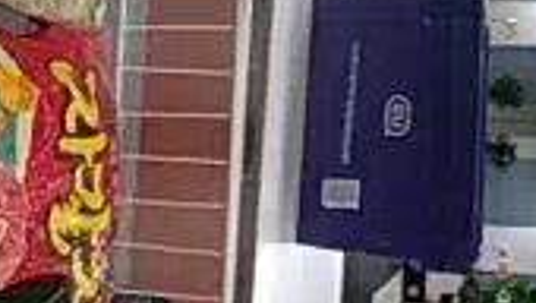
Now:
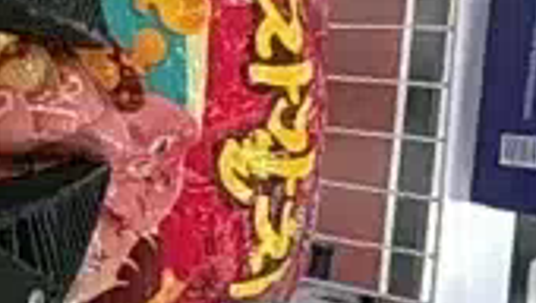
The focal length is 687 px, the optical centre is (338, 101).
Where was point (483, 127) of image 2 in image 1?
[306, 173]
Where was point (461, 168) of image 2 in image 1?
[287, 212]
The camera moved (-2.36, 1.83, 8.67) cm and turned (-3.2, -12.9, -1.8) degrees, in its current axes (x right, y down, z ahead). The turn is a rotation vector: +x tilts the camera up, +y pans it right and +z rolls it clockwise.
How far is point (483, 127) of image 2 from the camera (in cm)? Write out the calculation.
In image 1: (306, 173)
Lens distortion: small
Corrected for the turn = (306, 173) rotated by (3.2, 12.9, 1.8) degrees = (460, 136)
Disparity in x = 460 − 483 = -23 px
Pixels from centre = 460 − 338 = 122 px
Depth = (focal length × move right − pixels from centre × move ahead) ÷ disparity = (687 × (-2.36) − 122 × 8.67) ÷ (-23) = (-1621.32 − 1057.74) ÷ (-23) = -2679.06 ÷ (-23) = 116.5 cm
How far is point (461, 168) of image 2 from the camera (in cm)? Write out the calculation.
In image 1: (287, 212)
Lens distortion: small
Corrected for the turn = (287, 212) rotated by (3.2, 12.9, 1.8) degrees = (439, 174)
Disparity in x = 439 − 461 = -22 px
Pixels from centre = 439 − 338 = 101 px
Depth = (focal length × move right − pixels from centre × move ahead) ÷ disparity = (687 × (-2.36) − 101 × 8.67) ÷ (-22) = (-1621.32 − 875.67) ÷ (-22) = -2496.99 ÷ (-22) = 113.5 cm
